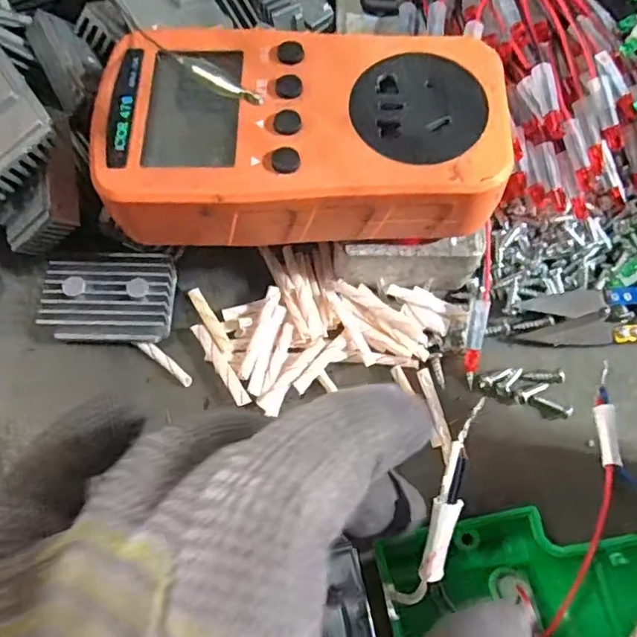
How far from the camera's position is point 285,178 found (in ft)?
0.555

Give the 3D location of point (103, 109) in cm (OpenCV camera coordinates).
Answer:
(-6.7, -6.5, 17.8)

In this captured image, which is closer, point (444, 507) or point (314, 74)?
point (444, 507)

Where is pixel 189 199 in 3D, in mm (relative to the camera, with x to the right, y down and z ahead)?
(-38, -35, 169)

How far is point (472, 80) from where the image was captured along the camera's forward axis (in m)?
0.180

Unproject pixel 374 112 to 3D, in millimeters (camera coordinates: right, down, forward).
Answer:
(17, -64, 177)

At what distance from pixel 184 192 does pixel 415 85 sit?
0.261 feet

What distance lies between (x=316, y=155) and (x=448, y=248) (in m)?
0.059

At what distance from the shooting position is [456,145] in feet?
0.563

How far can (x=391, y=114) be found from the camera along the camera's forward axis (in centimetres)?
17.7

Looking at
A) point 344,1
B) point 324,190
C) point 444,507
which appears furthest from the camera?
point 344,1

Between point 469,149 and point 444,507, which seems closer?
point 444,507

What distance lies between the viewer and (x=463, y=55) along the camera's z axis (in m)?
0.183

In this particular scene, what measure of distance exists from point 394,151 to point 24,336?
0.507ft

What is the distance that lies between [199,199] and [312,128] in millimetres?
40

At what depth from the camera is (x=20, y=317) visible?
0.729 ft

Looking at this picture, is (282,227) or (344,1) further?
(344,1)

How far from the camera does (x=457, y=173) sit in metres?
0.168

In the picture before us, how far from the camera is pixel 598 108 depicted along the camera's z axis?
208mm

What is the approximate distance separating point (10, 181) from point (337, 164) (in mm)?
110

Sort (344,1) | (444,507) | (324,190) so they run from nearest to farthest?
(444,507), (324,190), (344,1)

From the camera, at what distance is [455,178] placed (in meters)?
0.168
